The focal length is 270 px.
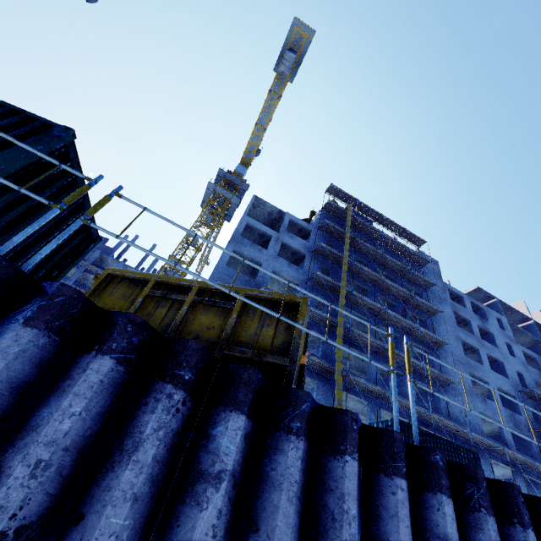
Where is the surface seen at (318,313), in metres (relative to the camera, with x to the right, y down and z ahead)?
(3.94, 3.52, 22.30)

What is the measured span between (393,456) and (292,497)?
1.05m

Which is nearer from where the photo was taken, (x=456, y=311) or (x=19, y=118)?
(x=19, y=118)

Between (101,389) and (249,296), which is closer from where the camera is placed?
(101,389)

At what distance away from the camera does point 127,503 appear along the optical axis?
1.48 metres

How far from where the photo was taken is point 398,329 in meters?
27.4

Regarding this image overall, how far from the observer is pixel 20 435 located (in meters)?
1.51

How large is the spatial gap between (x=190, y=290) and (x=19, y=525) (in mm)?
3235

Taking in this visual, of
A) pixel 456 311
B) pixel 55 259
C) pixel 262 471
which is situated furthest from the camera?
pixel 456 311

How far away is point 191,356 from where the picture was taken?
2.05 meters

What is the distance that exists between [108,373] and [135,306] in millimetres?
2627

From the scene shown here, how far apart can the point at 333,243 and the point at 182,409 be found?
30420 millimetres

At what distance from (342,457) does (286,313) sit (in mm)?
2051

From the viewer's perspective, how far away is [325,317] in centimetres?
2245

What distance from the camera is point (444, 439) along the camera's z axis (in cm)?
1605

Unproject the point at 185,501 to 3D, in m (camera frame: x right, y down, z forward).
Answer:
(-0.52, 1.41, 1.65)

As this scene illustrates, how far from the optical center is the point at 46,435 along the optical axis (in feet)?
4.89

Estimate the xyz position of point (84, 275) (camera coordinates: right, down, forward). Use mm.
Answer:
(-28962, 722, 42031)

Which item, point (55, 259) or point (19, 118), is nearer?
point (19, 118)

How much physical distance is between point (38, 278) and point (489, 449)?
33689mm

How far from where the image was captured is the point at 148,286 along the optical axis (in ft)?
14.7

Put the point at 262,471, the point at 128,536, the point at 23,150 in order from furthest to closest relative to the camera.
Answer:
the point at 23,150, the point at 262,471, the point at 128,536

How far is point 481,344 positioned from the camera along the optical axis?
3281 centimetres
